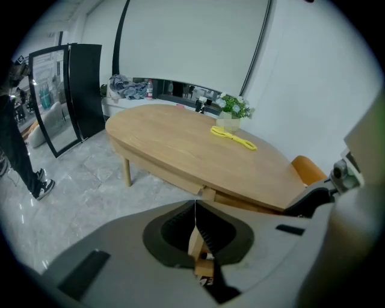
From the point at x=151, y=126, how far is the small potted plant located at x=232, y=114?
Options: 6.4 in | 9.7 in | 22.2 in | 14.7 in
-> 14.7 in
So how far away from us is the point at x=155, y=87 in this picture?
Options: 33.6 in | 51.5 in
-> 33.6 in
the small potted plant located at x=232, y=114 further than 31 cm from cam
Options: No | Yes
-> Yes
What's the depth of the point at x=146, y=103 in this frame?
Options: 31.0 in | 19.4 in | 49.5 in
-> 31.0 in
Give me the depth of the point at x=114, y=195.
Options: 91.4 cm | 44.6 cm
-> 44.6 cm
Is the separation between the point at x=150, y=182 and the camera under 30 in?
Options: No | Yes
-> Yes
